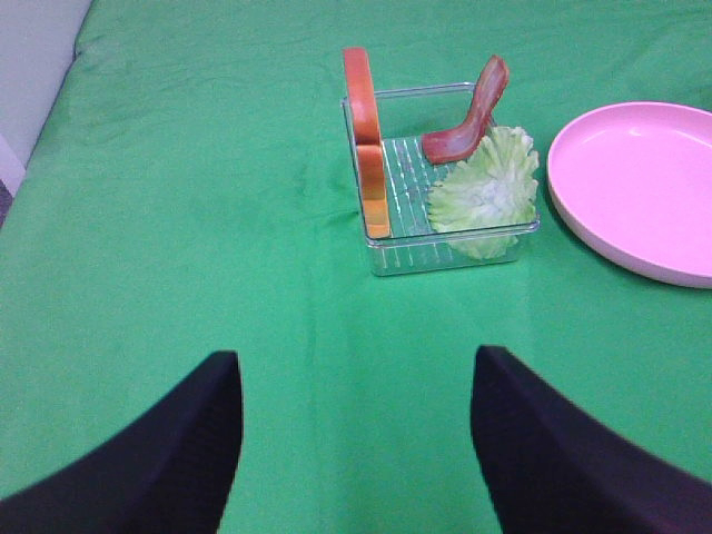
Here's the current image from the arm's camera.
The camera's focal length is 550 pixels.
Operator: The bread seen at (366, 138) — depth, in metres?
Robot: Approx. 0.384 metres
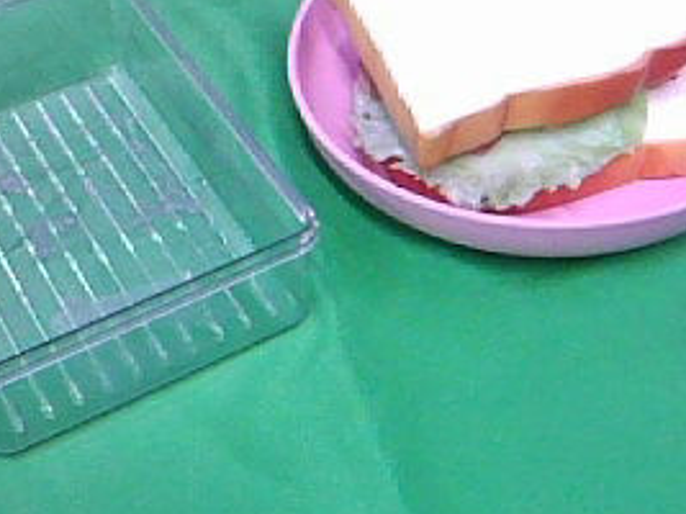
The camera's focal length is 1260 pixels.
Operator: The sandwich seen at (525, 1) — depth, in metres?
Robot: Approx. 0.505 metres
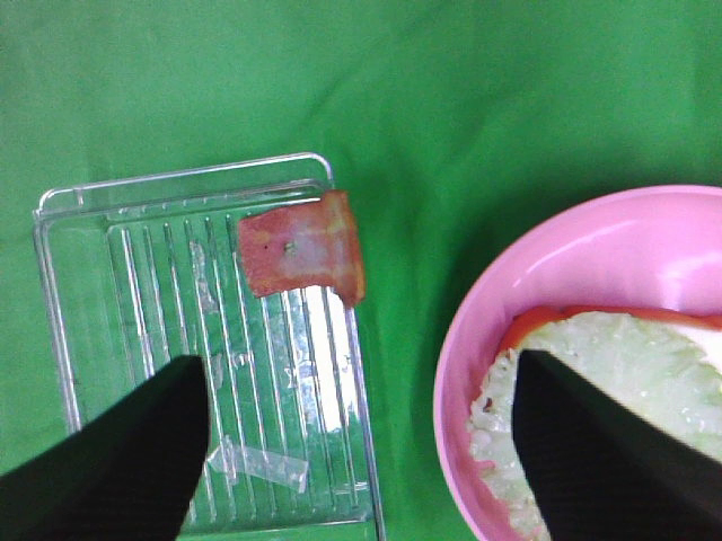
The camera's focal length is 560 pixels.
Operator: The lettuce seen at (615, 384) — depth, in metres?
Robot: Approx. 0.253 metres
